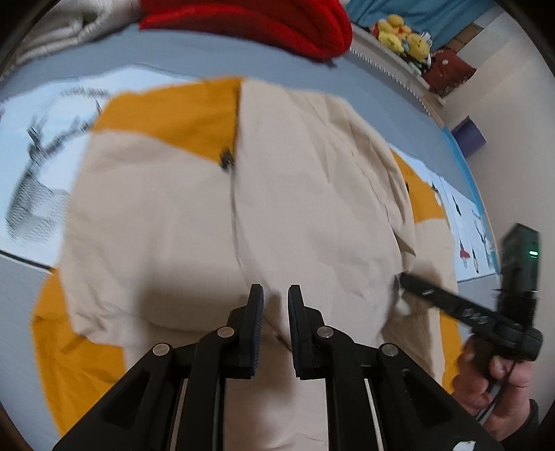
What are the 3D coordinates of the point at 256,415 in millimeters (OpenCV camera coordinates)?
(-17, 155, 134)

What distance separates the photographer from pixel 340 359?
0.061 metres

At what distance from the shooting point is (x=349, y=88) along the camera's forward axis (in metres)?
0.451

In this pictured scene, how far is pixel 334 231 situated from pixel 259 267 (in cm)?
7.9

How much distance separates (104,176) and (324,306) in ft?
0.739

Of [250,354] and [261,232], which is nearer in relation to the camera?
[250,354]

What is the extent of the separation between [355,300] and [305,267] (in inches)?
2.66

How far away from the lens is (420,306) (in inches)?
8.26

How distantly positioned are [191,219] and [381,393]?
172mm

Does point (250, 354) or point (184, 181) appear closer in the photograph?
point (250, 354)

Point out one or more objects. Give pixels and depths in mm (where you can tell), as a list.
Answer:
- big beige-and-orange garment (194, 215): 171 mm
- grey bed (86, 66)

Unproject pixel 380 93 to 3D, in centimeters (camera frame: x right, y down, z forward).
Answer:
(36.1, -49.8, 56.2)

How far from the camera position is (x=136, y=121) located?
0.159m

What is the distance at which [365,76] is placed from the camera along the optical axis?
578mm

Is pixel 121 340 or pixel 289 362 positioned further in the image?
pixel 289 362

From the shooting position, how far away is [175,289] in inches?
5.80

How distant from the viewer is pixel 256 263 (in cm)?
17.1

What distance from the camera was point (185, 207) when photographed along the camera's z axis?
0.167 m
